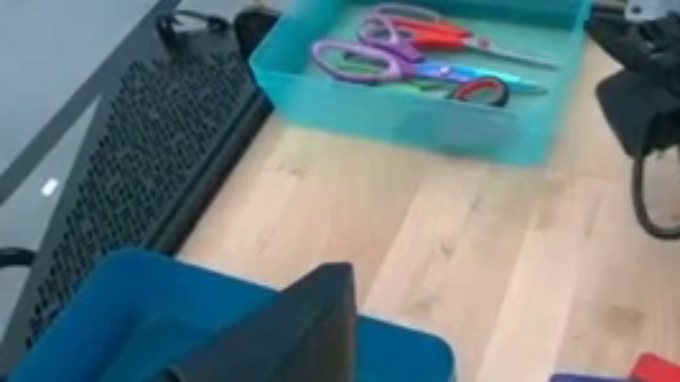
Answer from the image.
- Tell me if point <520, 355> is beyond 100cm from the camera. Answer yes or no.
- No.
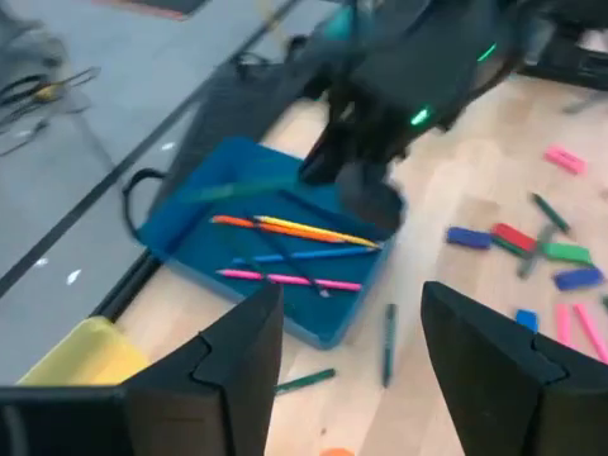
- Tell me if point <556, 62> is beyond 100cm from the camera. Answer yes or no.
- No.
